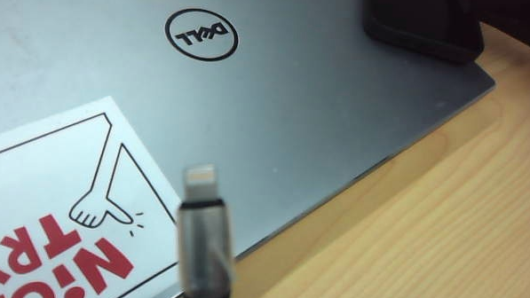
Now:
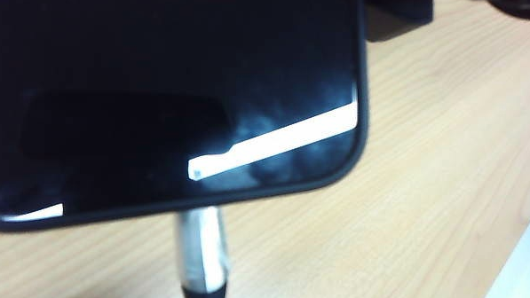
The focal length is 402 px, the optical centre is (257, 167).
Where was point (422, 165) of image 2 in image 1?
out of view
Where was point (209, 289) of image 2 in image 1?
moved
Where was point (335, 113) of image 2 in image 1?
out of view
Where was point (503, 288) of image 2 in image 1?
out of view
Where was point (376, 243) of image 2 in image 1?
out of view
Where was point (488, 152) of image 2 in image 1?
out of view
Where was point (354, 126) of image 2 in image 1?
out of view
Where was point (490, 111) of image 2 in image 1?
out of view
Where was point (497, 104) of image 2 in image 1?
out of view
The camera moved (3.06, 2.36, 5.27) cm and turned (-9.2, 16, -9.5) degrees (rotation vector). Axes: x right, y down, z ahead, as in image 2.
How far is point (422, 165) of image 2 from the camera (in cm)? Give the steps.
Same point in image 1: out of view, so can't triangulate
Estimated depth: about 25.5 cm
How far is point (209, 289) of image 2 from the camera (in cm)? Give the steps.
Same point in image 1: it moved, so can't triangulate
Estimated depth: about 8.0 cm
